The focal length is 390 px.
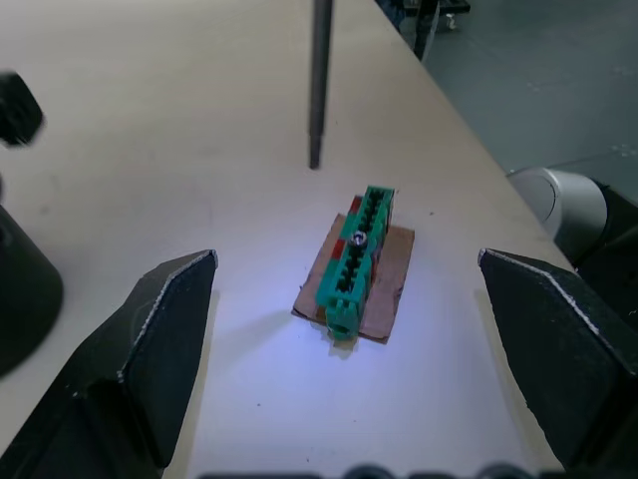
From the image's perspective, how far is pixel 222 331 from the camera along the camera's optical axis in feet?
0.354

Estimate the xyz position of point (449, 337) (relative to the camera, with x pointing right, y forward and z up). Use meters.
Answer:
(0.035, 0.107, -0.027)

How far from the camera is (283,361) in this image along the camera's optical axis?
103 millimetres

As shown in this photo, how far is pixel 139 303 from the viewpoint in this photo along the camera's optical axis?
0.071 m

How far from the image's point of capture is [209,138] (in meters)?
0.167

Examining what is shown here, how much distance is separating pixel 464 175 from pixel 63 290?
14.2 centimetres

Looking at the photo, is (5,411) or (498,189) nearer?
(5,411)

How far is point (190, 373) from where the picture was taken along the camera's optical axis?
8.6cm

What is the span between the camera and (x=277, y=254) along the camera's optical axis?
0.125 m

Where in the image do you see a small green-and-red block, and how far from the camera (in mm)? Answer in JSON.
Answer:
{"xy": [355, 262], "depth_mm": 110}

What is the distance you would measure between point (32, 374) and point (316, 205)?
0.095 m

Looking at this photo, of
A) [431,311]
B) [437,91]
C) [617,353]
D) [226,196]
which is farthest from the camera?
[437,91]

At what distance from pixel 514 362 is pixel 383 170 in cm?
8.7

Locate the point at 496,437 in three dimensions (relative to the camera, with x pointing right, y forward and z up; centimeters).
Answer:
(4.1, 8.9, -4.6)

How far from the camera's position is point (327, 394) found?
9.7 centimetres

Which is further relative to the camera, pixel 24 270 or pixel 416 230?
pixel 416 230

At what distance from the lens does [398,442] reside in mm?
89

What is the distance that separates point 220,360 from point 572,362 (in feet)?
0.258
